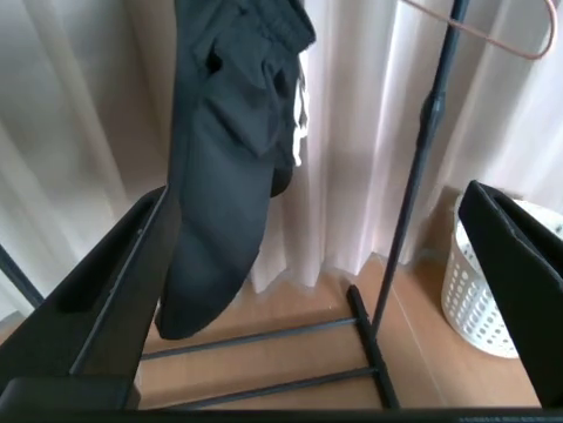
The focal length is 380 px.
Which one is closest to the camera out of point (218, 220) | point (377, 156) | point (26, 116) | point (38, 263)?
point (218, 220)

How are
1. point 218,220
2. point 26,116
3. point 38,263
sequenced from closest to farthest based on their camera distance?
1. point 218,220
2. point 26,116
3. point 38,263

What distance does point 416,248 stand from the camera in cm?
133.5

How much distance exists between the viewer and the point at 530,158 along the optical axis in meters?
1.16

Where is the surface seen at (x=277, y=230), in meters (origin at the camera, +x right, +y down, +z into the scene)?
(-0.013, 0.059, 1.192)

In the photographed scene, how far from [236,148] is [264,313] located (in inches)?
38.53

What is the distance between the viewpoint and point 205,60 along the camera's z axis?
33.8 centimetres

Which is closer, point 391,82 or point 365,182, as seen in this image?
point 391,82

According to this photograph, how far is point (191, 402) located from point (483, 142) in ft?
3.63

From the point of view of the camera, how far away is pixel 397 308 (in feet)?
4.23

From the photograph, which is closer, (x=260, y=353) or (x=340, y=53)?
(x=340, y=53)

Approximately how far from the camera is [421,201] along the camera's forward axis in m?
1.17

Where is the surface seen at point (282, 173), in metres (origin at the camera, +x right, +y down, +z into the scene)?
(0.001, -0.072, 0.718)

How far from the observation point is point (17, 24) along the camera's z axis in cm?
69.5

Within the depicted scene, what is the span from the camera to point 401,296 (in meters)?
1.32

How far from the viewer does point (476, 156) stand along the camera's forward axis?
43.58 inches

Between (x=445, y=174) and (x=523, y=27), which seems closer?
(x=523, y=27)

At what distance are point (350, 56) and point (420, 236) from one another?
0.69 meters

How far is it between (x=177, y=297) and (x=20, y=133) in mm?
621

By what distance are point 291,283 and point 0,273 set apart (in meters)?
0.88

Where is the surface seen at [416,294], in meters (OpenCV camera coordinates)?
(0.473, 0.289, 1.324)

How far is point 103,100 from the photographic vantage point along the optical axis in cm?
79.6

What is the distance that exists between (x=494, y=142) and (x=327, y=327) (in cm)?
75.1
